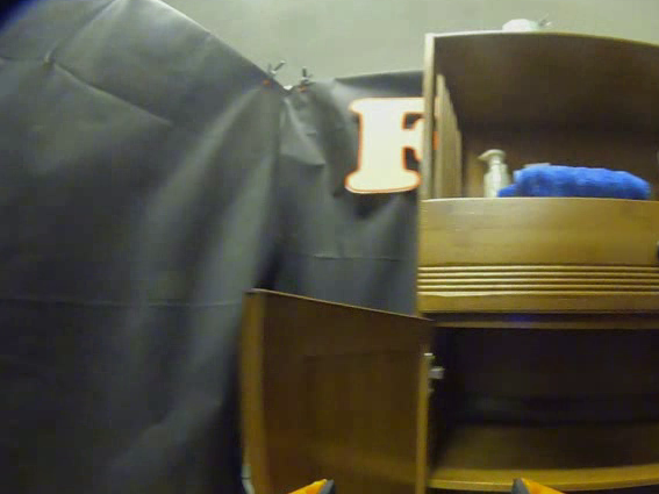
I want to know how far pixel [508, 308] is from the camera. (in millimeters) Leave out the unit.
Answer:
328
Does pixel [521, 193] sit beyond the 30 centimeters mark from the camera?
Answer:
Yes.
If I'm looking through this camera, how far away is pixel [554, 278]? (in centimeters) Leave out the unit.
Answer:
32.1
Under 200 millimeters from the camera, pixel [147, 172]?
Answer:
No.
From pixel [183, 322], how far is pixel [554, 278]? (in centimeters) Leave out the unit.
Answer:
54.4
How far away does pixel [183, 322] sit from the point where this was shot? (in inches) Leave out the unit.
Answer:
22.6
